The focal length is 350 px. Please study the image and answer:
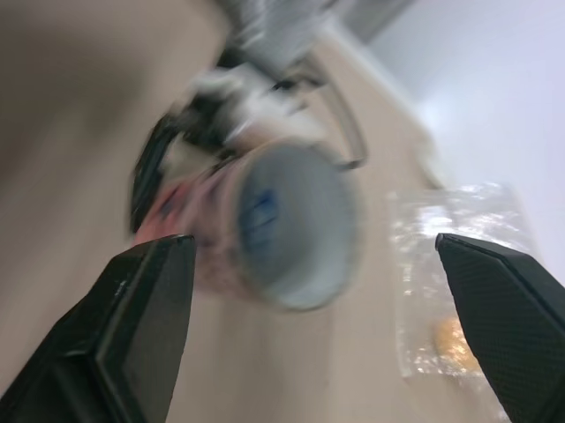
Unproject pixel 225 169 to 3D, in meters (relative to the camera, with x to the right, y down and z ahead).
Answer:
(-0.025, -0.019, 0.149)

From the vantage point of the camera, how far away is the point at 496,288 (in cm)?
7.4

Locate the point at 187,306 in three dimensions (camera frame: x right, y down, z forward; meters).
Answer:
(-0.025, 0.025, 0.090)

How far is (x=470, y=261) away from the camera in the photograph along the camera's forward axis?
0.278ft

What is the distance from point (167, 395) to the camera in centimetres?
7.2

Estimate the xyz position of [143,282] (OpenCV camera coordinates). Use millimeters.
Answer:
(-27, 14, 66)

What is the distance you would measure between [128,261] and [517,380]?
0.273ft

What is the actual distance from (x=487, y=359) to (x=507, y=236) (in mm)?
460

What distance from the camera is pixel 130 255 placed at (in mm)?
75

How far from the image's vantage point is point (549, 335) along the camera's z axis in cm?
6.1

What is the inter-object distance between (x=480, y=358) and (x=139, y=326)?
0.076 m

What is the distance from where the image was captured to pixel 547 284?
67 mm

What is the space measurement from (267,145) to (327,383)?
9.39 inches

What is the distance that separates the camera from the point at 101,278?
2.63 inches

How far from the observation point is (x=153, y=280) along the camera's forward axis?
6.8cm

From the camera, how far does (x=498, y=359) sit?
0.074 metres
